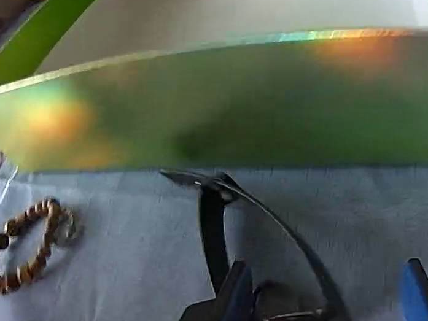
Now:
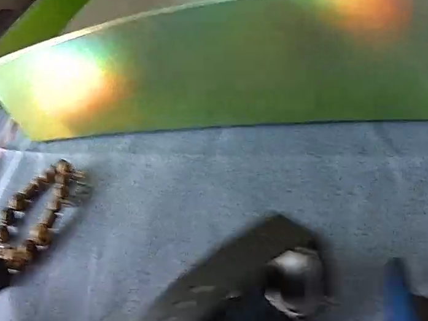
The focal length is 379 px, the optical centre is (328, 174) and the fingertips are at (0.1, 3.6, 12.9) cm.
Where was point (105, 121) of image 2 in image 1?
[93, 156]
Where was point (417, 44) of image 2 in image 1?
[420, 90]
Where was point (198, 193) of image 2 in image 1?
[188, 240]
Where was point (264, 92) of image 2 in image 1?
[259, 135]
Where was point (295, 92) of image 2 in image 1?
[290, 136]
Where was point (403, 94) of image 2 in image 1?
[402, 139]
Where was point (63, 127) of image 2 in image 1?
[51, 159]
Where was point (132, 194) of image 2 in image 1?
[123, 238]
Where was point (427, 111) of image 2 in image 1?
[427, 156]
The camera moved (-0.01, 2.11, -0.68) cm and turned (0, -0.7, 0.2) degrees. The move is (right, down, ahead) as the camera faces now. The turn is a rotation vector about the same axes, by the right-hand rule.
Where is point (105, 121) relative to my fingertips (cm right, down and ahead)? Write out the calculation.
Same point in image 1: (93, 156)
Lens distortion: too large to triangulate
Depth ≈ 18.7 cm
Right of the camera ≈ -12.7 cm
Down from the camera ≈ -3.0 cm
From the fingertips = (right, down, depth) - fingertips = (-12.7, -3.0, 18.7) - (0.1, 3.6, 12.9) = (-12.8, -6.6, 5.8) cm
Between the fingers? no
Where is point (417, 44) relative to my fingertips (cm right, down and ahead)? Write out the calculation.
Same point in image 1: (420, 90)
Lens distortion: too large to triangulate
Depth ≈ 14.2 cm
Right of the camera ≈ 3.6 cm
Down from the camera ≈ -5.2 cm
From the fingertips = (right, down, depth) - fingertips = (3.6, -5.2, 14.2) - (0.1, 3.6, 12.9) = (3.5, -8.8, 1.3) cm
Between the fingers? no
